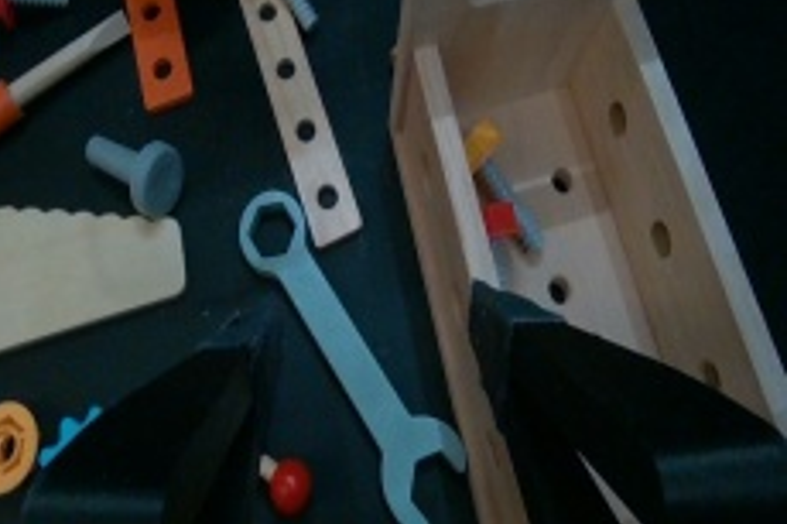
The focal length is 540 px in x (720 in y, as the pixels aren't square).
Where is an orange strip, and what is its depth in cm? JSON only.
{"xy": [162, 59], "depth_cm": 31.3}
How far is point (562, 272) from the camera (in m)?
0.278
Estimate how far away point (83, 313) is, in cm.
26.9
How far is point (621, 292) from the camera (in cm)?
27.5
